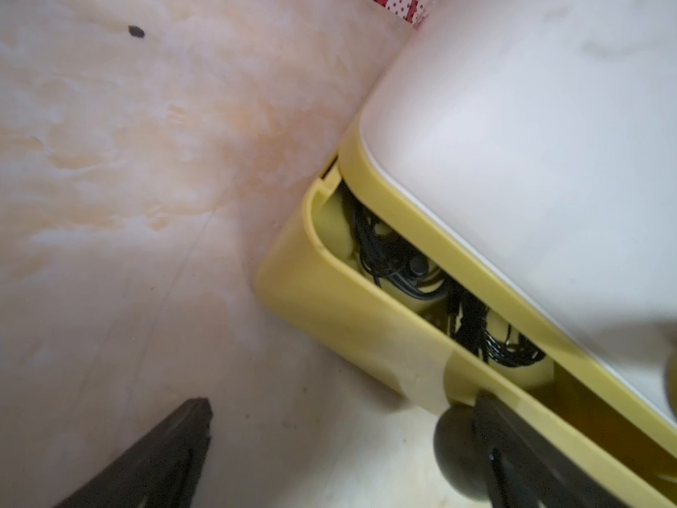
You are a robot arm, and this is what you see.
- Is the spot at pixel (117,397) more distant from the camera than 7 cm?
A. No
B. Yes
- B
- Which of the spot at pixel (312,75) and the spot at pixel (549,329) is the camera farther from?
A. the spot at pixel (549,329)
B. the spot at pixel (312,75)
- B
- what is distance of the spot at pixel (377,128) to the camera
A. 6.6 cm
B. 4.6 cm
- A
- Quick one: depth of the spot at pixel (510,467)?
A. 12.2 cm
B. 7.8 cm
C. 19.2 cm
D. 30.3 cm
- B
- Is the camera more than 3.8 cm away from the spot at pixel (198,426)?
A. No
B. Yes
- B
